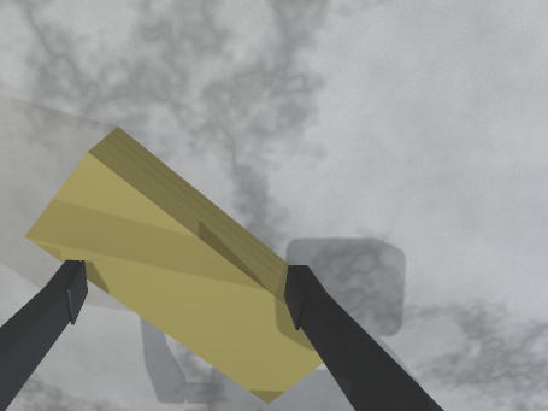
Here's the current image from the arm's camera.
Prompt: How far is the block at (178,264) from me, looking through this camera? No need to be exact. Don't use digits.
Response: Fifteen centimetres

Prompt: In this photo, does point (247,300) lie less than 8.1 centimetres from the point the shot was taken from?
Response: No

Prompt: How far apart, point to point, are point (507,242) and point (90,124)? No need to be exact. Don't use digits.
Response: Twenty-three centimetres

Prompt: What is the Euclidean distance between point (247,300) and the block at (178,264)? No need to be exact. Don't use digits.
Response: Three centimetres

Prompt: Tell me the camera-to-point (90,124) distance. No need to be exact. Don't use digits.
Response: Seventeen centimetres

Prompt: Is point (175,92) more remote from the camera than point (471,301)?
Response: No

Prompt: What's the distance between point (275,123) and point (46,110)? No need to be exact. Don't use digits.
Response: Eleven centimetres

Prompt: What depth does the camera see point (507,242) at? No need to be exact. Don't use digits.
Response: Twenty-four centimetres

